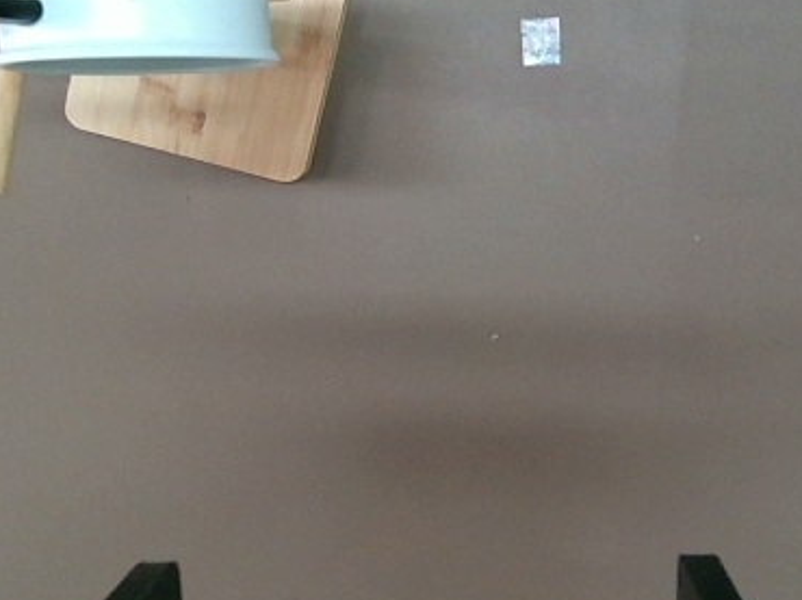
Find a small pale scrap. Give the pixel, then the depth in mm.
Answer: (x=540, y=42), 534 millimetres
